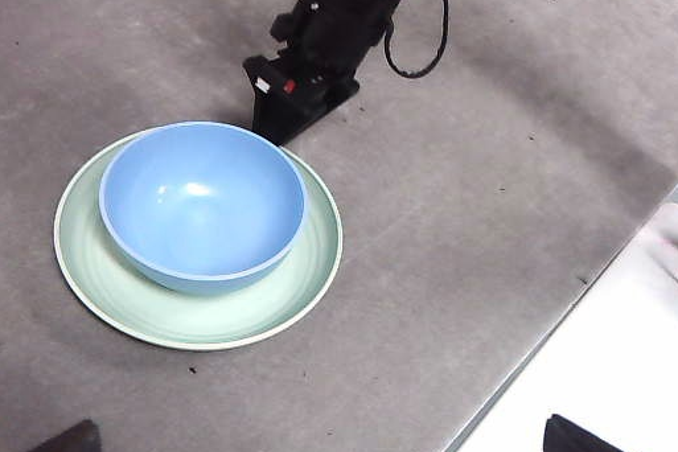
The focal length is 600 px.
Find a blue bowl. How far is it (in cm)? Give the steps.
Position in the image: (204, 200)
Edges: (138, 138), (270, 270)
Size in pixels = sqrt((270 - 138)**2 + (270 - 138)**2) = 187 px
True size ~ 13.5 cm
Depth = focal length * true size / size in pixels = 600 * 13.5 / 187 = 43.3 cm
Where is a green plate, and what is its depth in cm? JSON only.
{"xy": [163, 316], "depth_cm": 40.6}
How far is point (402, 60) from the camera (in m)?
0.61
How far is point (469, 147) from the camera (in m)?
0.55
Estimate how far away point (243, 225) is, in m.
0.45
